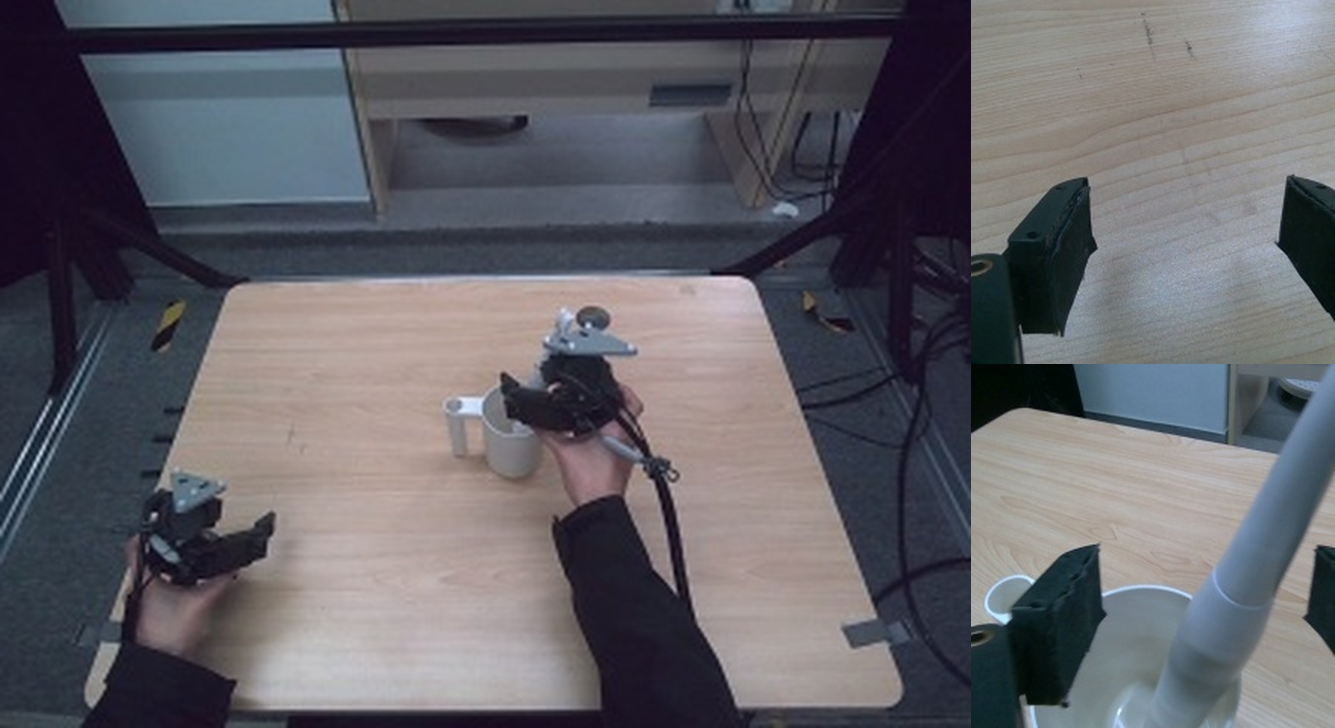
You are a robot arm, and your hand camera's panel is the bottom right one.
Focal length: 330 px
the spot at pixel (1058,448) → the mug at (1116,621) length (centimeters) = 33.7
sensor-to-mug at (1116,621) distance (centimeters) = 15.4
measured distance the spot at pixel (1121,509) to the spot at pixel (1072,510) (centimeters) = 5.2
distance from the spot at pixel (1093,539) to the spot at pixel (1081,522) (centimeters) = 2.9
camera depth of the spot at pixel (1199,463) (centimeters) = 37.4
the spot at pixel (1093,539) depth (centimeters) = 30.9
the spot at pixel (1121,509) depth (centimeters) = 33.4
